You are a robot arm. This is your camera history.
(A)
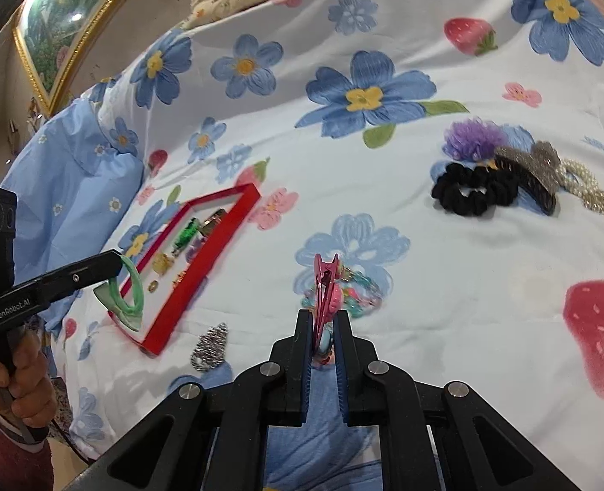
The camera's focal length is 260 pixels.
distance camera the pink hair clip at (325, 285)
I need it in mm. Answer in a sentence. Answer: In camera coordinates, the pink hair clip at (325, 285) has a depth of 138 millimetres.
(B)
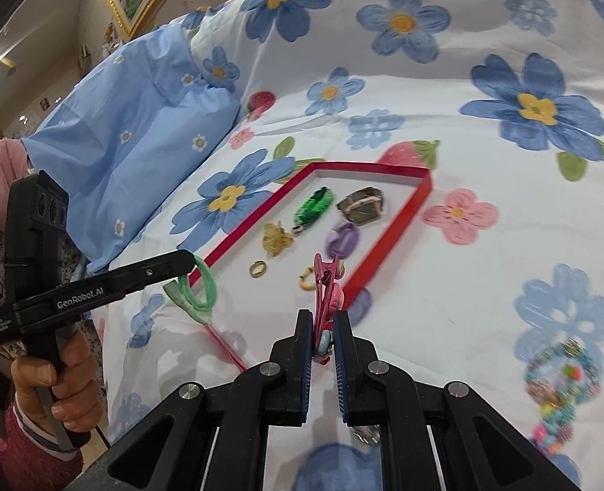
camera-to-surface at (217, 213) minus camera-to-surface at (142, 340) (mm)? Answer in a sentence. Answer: Compared with the surface at (142, 340), the surface at (217, 213) is farther from the lens by 223 millimetres.
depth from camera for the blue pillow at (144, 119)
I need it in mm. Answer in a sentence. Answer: The scene depth at the blue pillow at (144, 119) is 686 millimetres.
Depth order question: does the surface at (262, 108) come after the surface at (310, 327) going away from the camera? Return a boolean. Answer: True
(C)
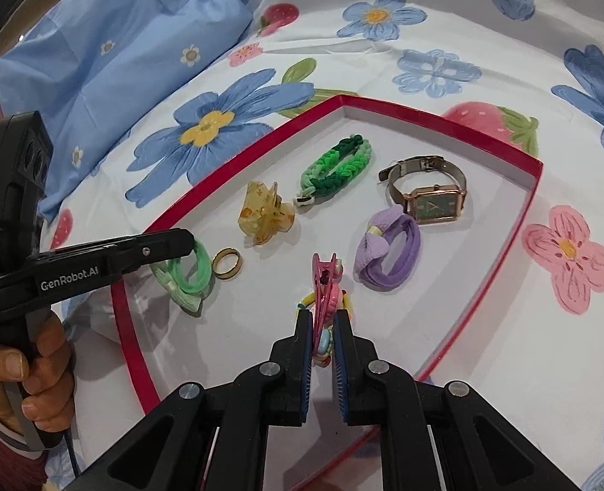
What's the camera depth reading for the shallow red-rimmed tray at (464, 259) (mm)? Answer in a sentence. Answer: The camera sees the shallow red-rimmed tray at (464, 259) at a depth of 133 millimetres.
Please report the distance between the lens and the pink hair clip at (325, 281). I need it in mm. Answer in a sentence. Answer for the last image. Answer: The depth of the pink hair clip at (325, 281) is 139 millimetres.
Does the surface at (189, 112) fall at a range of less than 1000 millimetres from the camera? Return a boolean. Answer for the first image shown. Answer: True
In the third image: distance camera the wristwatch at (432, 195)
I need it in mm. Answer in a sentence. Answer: The scene depth at the wristwatch at (432, 195) is 142 millimetres.
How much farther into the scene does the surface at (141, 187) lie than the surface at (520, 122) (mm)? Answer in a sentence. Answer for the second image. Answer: Behind the surface at (520, 122), at a greater camera distance, sits the surface at (141, 187), by 322 millimetres.
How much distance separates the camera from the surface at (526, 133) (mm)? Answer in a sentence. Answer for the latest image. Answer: The scene depth at the surface at (526, 133) is 155 millimetres.
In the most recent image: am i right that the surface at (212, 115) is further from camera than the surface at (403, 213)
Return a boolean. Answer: True
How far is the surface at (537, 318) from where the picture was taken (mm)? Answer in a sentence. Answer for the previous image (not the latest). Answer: The camera is separated from the surface at (537, 318) by 136 millimetres.
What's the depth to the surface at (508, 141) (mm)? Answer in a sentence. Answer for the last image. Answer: As far as I can tell, the surface at (508, 141) is 164 millimetres from the camera.
